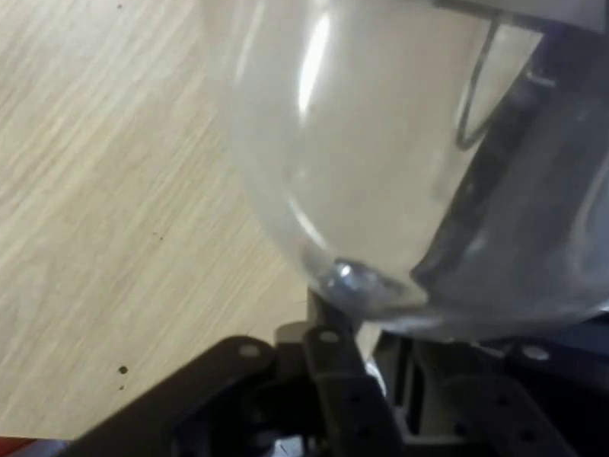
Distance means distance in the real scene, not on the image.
### Now find how far the spot at (45,305) is from the spot at (42,72). Reply in plain English.
It comes to 10.4cm.

### The spot at (4,145) vs the spot at (182,340): is the first one farther from the camera? Reply YES or NO.
NO

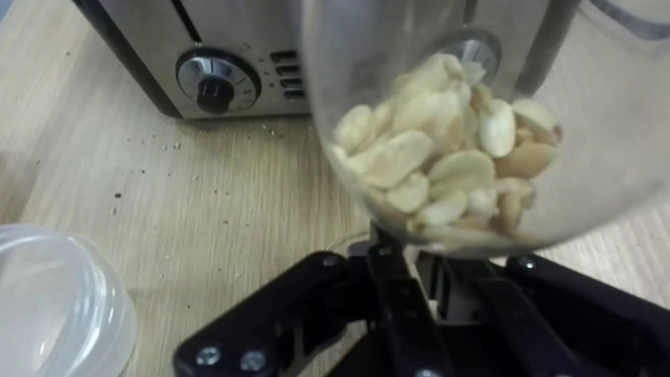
### Now find how far the spot at (259,156) is from the spot at (91,308). Reply in plain English.
It comes to 13.2cm.

### The spot at (152,261) vs the spot at (91,308): is the first one farther from the camera? Reply YES or NO.
YES

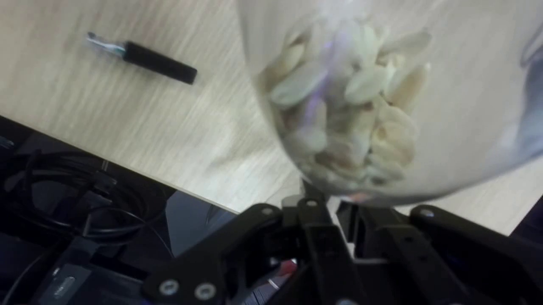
### Now find how far the spot at (252,220) is from the spot at (470,146). Reply in plain English.
It comes to 18.1cm.

### The spot at (479,84) vs the spot at (130,111): is the first one farther from the camera? Reply YES or NO.
YES

